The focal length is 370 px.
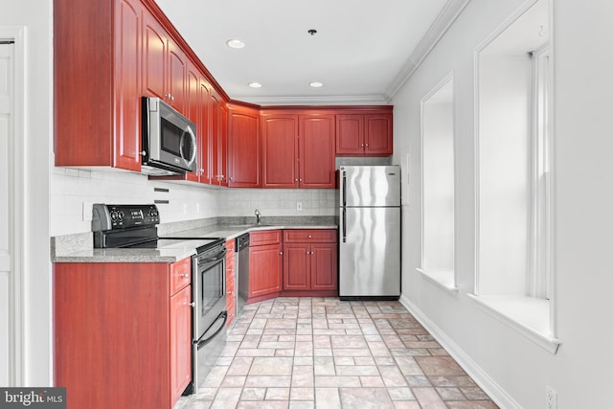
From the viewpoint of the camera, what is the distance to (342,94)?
4730 mm

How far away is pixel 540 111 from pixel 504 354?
1491 millimetres

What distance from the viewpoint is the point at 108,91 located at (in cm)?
194

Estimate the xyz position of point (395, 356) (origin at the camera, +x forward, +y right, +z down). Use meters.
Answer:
(2.78, 0.67, 1.16)

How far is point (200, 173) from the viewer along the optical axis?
139 inches

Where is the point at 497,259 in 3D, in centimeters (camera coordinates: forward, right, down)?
(237, 124, 35)

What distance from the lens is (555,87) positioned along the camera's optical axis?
1.61 metres

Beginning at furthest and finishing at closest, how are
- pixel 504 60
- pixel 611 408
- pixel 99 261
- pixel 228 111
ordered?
pixel 228 111 → pixel 504 60 → pixel 99 261 → pixel 611 408

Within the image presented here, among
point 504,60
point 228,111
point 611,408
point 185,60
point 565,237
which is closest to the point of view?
point 611,408

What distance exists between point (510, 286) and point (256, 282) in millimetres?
2710

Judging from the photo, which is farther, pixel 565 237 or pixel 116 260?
pixel 116 260

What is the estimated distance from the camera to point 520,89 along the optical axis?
2344 mm

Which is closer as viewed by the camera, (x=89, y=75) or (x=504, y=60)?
(x=89, y=75)

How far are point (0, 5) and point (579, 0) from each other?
2.75m

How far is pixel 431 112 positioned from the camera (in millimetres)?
3535

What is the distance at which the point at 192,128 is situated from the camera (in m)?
2.98

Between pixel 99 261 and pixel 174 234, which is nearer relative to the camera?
pixel 99 261

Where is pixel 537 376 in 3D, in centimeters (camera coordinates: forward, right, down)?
(175, 111, 82)

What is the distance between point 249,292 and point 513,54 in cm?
337

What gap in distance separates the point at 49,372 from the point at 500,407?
2.43 metres

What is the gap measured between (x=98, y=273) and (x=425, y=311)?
9.17ft

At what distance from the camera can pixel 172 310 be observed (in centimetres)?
195

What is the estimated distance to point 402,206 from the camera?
4.32 m
